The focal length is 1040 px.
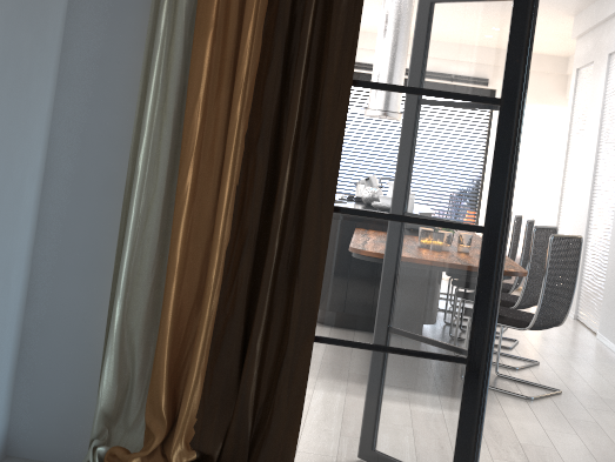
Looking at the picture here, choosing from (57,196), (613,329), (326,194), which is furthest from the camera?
(613,329)

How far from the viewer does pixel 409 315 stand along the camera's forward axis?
13.8 feet

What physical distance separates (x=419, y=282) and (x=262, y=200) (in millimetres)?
756

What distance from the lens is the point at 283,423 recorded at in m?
3.80

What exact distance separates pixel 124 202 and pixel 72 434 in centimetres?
92

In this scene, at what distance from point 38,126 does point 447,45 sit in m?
1.62

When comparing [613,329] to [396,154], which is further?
[613,329]

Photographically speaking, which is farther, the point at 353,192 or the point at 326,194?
the point at 353,192

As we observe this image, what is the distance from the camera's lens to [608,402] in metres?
6.69

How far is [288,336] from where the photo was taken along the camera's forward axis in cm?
382

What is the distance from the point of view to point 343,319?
4.22 m

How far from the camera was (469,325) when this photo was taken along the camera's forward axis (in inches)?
165

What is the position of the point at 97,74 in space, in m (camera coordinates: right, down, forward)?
(-0.81, -0.60, 4.00)

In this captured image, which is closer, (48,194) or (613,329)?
(48,194)

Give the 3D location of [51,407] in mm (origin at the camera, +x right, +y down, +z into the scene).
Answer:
(-985, 673, 4096)

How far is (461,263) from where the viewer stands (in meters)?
4.17

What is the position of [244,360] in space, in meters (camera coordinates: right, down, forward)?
(-0.24, 0.48, 3.95)

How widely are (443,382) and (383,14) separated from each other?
149 cm

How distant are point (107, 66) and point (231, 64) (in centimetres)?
50

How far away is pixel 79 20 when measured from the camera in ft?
13.1

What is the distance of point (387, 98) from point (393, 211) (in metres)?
0.45

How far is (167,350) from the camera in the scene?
12.7ft

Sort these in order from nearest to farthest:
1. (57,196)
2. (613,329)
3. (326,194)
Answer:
(326,194), (57,196), (613,329)
